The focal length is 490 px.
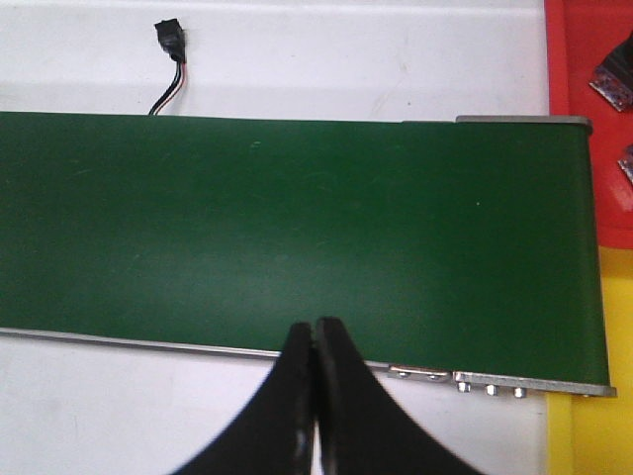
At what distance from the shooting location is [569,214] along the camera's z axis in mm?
278

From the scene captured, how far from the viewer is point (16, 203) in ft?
1.064

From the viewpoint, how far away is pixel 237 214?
303mm

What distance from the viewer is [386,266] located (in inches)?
11.07

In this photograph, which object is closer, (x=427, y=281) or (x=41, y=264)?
(x=427, y=281)

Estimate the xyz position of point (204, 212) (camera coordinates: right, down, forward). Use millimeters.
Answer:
(-69, -9, 307)

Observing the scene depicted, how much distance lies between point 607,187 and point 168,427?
1.140 feet

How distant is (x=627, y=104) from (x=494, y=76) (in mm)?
96

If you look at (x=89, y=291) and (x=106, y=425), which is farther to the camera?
(x=106, y=425)

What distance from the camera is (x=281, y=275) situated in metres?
0.287

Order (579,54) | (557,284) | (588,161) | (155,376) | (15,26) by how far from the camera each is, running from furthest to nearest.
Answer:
(15,26) > (579,54) > (155,376) > (588,161) > (557,284)

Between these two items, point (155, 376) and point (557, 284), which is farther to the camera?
point (155, 376)

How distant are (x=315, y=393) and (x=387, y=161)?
0.753 ft

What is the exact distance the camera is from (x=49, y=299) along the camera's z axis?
11.76 inches

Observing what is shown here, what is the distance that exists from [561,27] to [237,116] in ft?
0.844

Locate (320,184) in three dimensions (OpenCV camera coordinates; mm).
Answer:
(5, -26, 303)

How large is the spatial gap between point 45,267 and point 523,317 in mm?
284

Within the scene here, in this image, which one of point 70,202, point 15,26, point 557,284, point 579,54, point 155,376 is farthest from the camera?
point 15,26

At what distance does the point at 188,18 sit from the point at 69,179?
0.685ft

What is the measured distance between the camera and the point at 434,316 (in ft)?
0.881

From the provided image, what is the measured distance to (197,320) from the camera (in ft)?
0.932

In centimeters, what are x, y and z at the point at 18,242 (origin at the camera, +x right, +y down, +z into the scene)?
(-18.9, 1.1, 31.4)

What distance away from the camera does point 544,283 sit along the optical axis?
0.877 feet
